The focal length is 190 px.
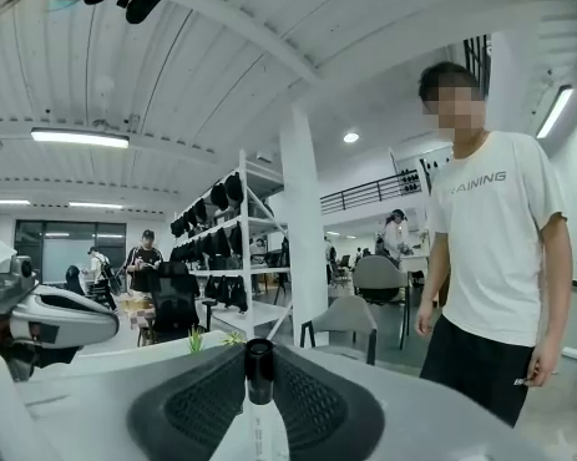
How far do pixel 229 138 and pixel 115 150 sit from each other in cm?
174.6

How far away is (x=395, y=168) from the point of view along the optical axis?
5.90m

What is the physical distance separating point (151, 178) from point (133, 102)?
190.8 centimetres

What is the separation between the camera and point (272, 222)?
159.5cm

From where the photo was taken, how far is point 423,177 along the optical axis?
2.88m

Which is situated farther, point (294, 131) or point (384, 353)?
point (294, 131)

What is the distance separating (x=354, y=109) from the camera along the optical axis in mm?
4860

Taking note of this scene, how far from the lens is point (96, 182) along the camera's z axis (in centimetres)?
256.3

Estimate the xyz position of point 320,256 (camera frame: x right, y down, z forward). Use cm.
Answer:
(27.9, 21.4, 160.5)

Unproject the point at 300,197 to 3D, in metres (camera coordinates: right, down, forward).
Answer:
(0.107, -0.279, 1.609)

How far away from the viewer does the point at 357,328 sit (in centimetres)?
115.8

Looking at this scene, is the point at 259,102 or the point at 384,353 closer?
the point at 384,353

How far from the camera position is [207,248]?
1659 millimetres

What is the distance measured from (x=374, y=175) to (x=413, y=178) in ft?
4.14

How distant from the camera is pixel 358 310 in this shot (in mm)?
1254

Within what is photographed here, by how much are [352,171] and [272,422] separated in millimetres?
7300

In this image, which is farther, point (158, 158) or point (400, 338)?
point (158, 158)

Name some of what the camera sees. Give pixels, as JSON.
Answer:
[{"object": "upright pen", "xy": [257, 435]}]
